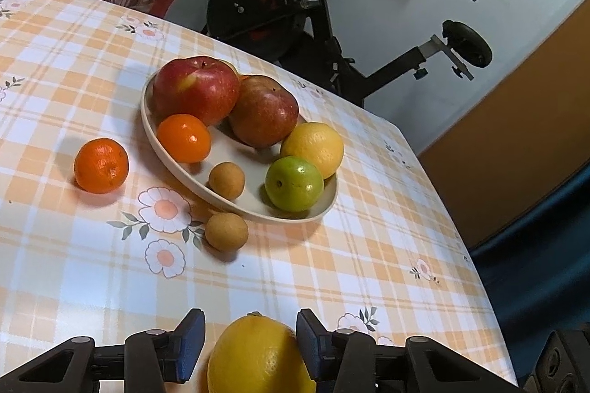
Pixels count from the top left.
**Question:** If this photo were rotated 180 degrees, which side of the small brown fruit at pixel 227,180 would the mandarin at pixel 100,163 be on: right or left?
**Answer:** right

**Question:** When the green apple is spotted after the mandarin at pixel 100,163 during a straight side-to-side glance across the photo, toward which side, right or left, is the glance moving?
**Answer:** right

